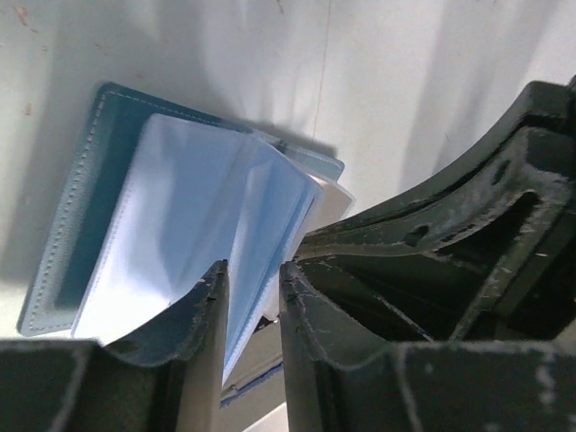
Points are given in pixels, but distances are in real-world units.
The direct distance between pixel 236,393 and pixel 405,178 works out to 20.8 cm.
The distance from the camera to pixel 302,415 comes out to 7.7 cm.
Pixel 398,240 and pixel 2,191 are 13.6 cm apart.
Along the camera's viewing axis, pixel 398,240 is 13.5 cm out.
